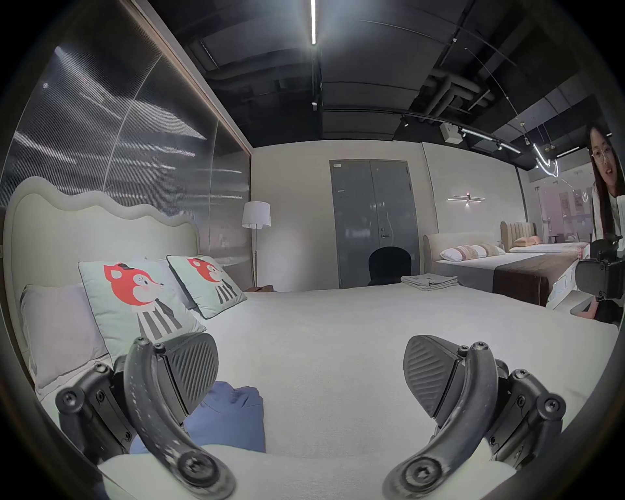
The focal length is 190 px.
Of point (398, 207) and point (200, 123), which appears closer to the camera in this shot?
point (200, 123)

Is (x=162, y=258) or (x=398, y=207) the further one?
(x=398, y=207)

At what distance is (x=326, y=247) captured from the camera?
9.557ft

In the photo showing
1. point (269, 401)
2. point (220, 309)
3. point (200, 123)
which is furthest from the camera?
point (200, 123)

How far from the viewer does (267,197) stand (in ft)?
9.71

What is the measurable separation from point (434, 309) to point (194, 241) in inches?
66.75

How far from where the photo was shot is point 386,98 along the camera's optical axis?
6.007 ft

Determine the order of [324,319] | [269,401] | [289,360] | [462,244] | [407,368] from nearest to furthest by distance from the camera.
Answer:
[407,368]
[269,401]
[289,360]
[324,319]
[462,244]

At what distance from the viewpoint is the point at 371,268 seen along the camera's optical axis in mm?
2024

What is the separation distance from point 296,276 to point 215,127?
2439mm

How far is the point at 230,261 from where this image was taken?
2191 millimetres

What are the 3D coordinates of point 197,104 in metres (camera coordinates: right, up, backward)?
(-1.224, 1.528, -1.298)

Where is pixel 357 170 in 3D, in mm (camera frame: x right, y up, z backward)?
(753, 1346, -2911)

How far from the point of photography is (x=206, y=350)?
84mm

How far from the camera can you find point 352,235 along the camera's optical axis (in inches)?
114.61

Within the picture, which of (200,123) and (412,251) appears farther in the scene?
(412,251)

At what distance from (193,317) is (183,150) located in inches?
58.64

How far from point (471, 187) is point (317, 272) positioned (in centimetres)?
362.1

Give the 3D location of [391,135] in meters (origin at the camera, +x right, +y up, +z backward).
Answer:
(1.412, 2.067, -2.745)

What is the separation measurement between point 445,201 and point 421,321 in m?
3.26

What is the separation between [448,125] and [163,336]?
16.181 ft

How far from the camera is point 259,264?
293.9 centimetres

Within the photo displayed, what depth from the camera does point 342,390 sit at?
0.30 meters
